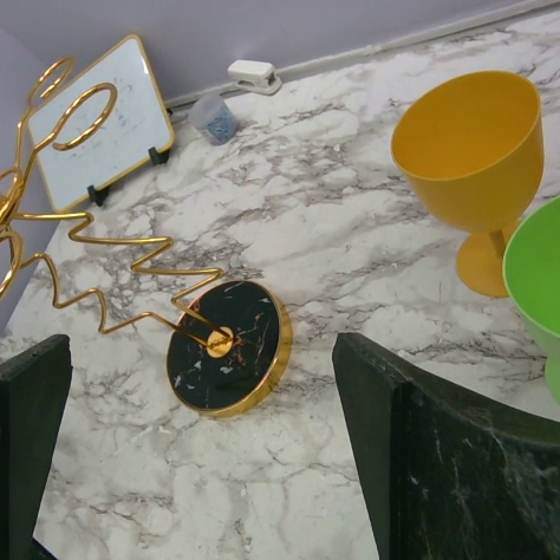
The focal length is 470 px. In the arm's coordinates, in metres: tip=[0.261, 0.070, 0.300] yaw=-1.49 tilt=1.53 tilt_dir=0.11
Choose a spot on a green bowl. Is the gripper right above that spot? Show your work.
Green bowl: pixel (551, 262)
Going straight down, the gripper lands at: (434, 495)
Offset right in the picture: about 0.117 m
Offset up in the picture: about 0.077 m
Picture right, in the arm's axes = (cos(yaw), sin(yaw)) = (cos(-1.49), sin(-1.49)) = (0.081, -0.997)
Picture up, in the arm's axes = (-sin(yaw), cos(yaw)) = (0.997, 0.081)
Move = offset right * picture right + offset up * picture up = 0.117 * (0.081, -0.997) + 0.077 * (0.997, 0.081) = (0.086, -0.110) m
New position = tip + move = (0.261, 0.070) + (0.086, -0.110) = (0.347, -0.040) m
Distance to move = sqrt(0.086^2 + (-0.110)^2) = 0.140 m
Lined up (within 0.02 m)? 0.140 >= 0.02, so no
